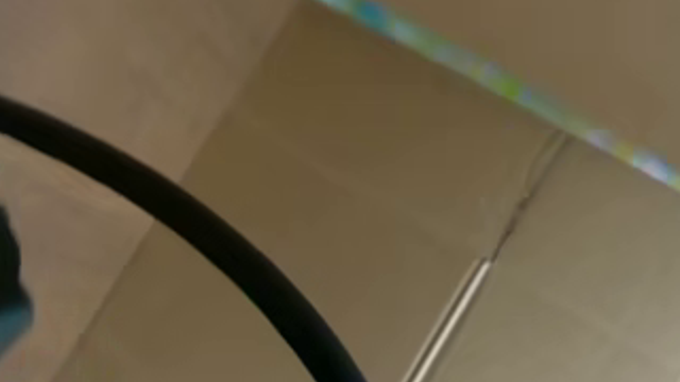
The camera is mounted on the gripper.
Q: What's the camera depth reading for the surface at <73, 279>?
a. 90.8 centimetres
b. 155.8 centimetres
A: a.
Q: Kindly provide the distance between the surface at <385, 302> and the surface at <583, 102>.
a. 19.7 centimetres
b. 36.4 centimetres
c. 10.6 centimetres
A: b.
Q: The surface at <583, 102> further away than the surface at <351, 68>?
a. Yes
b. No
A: b.
